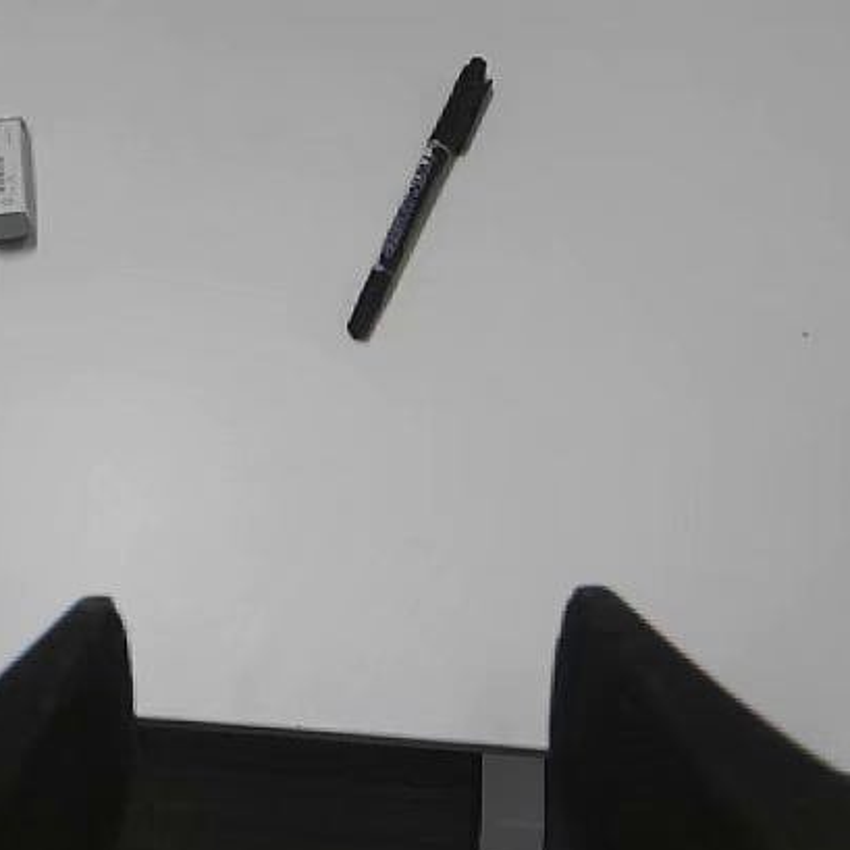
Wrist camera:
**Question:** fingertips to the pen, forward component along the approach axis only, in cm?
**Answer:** 29.1

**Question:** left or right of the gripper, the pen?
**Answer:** right

